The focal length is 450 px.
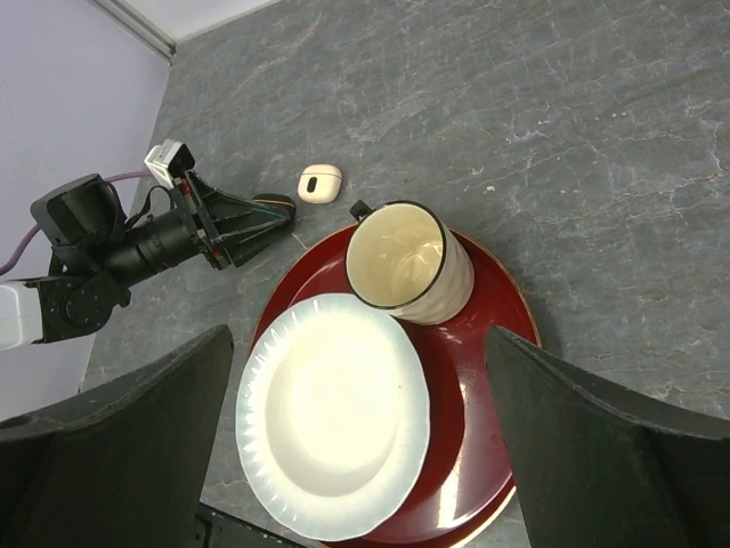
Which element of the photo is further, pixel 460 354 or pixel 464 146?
pixel 464 146

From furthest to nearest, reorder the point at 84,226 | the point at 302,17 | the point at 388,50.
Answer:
the point at 302,17, the point at 388,50, the point at 84,226

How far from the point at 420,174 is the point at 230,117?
0.351 m

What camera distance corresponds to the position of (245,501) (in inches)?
18.18

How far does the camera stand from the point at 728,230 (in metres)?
0.314

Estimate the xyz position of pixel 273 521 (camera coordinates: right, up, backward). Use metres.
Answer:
(-0.089, -0.243, -0.438)

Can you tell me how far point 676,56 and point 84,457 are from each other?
0.471 meters

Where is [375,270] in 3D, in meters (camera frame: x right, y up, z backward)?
(0.011, 0.004, -0.389)

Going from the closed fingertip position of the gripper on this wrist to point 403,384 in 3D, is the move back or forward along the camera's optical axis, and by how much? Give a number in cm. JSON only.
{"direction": "forward", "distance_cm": 21.5}

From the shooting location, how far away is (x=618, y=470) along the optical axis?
0.072 metres

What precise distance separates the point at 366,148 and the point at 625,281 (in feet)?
0.983

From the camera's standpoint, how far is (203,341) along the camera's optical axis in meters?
0.127

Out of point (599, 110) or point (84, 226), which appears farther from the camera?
point (84, 226)

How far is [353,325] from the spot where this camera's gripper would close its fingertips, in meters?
0.264

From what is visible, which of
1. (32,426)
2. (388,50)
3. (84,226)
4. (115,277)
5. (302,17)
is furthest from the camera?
(302,17)

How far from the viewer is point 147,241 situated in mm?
459

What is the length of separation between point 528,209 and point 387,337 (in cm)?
16.8

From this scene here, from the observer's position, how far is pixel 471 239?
0.382 metres

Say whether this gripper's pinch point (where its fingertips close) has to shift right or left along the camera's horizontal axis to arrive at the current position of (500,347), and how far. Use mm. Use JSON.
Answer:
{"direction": "right", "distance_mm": 43}

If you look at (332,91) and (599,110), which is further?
(332,91)

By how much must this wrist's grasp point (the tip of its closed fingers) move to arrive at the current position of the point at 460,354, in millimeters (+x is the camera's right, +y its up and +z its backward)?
(86, -48, -238)

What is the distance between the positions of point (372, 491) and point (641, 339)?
23.5cm

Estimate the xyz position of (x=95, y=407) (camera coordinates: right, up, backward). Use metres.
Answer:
(-0.050, -0.025, -0.083)

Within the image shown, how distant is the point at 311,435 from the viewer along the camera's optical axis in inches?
16.73

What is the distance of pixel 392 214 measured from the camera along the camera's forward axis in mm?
366

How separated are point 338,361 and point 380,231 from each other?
0.138 meters

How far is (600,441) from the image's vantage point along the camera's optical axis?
0.077 meters
